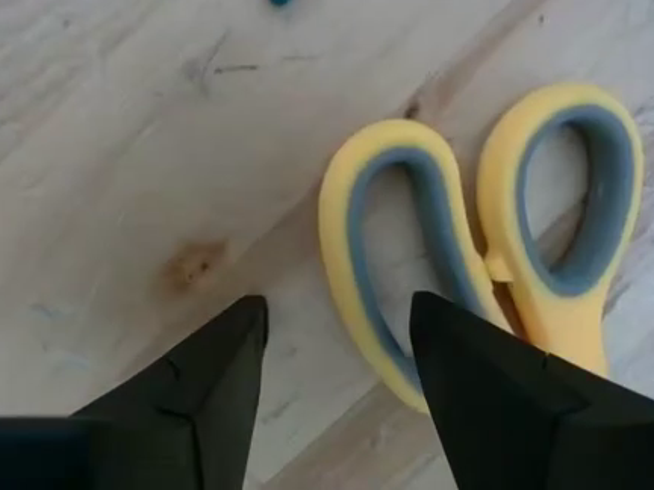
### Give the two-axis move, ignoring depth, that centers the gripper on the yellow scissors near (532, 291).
right: 4.4 cm, up: 0.5 cm

